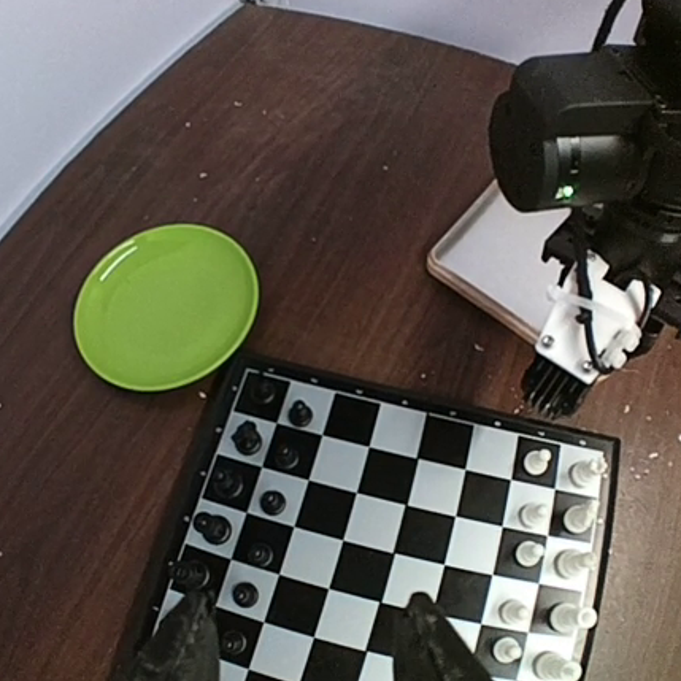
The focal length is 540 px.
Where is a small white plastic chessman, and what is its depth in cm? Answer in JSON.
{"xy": [551, 665], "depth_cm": 25.9}
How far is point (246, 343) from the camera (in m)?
0.401
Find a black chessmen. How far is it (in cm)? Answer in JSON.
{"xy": [245, 437], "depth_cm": 33.9}
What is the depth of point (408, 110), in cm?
51.3
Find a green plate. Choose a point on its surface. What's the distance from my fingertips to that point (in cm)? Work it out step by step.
Where the fingertips would meet: at (305, 619), depth ≈ 9.3 cm
Green plate: at (167, 305), depth ≈ 41.5 cm
Forward = object depth - fingertip depth = 41.5 - 9.3 = 32.2 cm
Right of the fingertips ≈ -10.6 cm
Down from the fingertips ≈ -8.2 cm
Distance = √(forward² + right² + down²) = √(32.2² + (-10.6)² + (-8.2)²) = 34.9 cm
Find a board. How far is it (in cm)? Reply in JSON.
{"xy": [403, 488], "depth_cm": 32.5}
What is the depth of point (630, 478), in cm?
32.5
